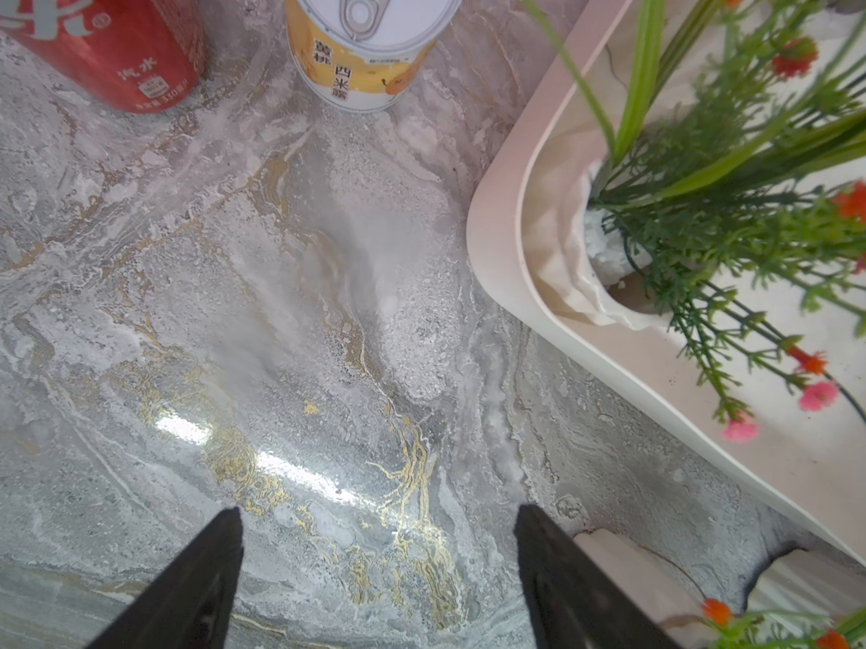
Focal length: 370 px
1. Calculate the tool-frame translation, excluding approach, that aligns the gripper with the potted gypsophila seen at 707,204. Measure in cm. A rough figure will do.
10 to the right; 6 up
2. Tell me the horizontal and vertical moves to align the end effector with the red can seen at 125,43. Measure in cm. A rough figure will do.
9 to the left; 11 up
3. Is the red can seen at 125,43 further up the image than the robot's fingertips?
yes
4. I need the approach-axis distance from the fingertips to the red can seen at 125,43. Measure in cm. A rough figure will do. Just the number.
9
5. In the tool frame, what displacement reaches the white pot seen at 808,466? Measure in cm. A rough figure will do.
34 to the right; 14 down; 14 forward
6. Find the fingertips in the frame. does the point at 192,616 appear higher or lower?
lower
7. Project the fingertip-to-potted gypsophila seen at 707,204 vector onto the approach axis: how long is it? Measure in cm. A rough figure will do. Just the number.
6
